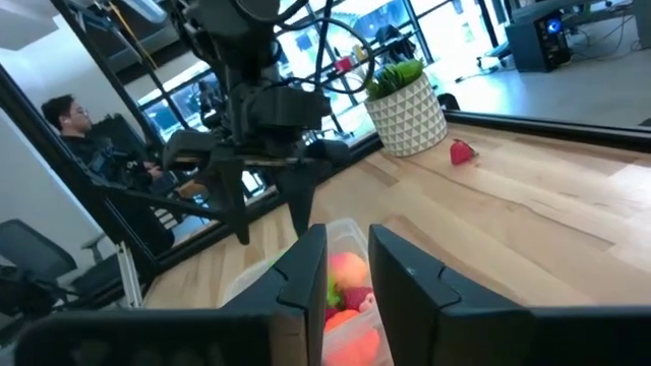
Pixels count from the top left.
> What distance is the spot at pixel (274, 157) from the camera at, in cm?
Around 32 centimetres.
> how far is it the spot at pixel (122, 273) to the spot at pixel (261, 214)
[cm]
Around 30 centimetres.
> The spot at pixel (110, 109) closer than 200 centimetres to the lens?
Nope.
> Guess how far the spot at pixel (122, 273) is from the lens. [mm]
Around 642 millimetres.
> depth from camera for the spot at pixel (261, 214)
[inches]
Around 30 inches.
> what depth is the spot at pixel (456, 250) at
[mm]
Around 356 millimetres.
